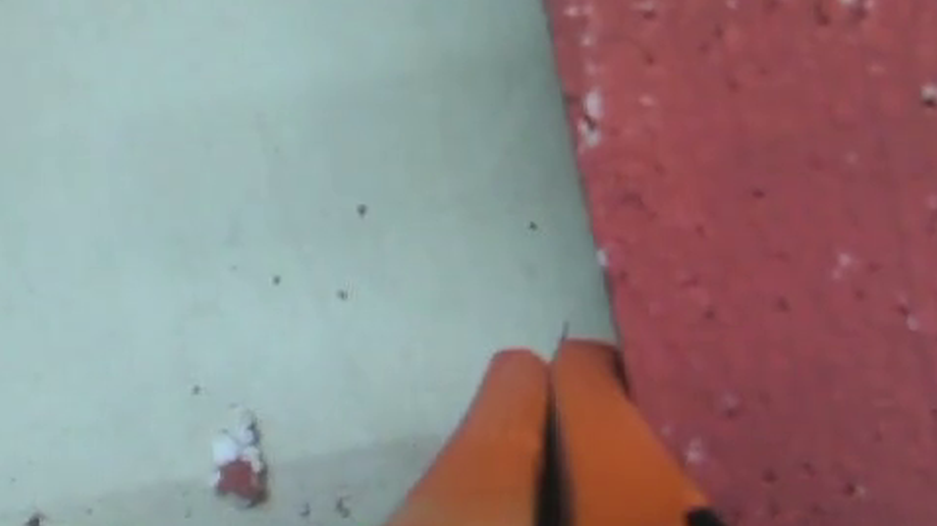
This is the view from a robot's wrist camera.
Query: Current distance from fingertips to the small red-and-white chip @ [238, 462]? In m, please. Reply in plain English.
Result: The distance separating the small red-and-white chip @ [238, 462] from the fingertips is 0.059 m.
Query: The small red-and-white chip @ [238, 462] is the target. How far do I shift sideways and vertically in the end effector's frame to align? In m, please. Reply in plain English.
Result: The in-plane displacement from the gripper axis to the small red-and-white chip @ [238, 462] amounts to 0.048 m left and 0.024 m down.
